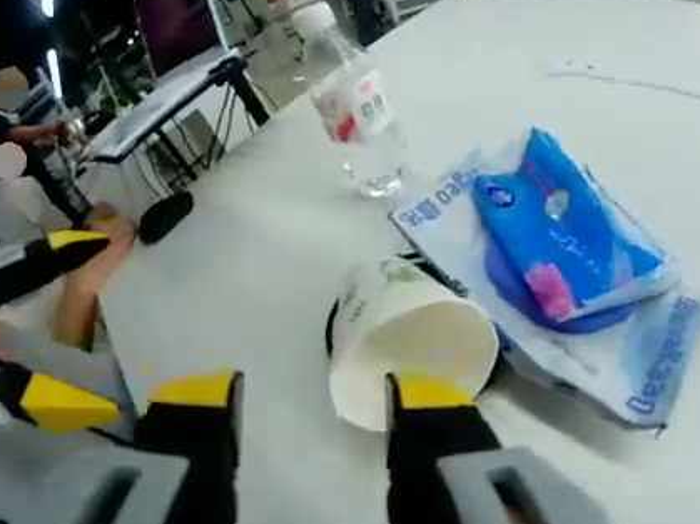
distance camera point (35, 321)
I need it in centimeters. 45.3 cm, roughly.
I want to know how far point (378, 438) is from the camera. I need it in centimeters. Roughly 18.0 cm.
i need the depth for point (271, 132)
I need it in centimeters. 54.6 cm or so.
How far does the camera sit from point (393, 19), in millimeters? It's 2465 mm away.
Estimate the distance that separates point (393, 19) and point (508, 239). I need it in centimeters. ~307.6 cm
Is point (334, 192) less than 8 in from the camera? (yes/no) No
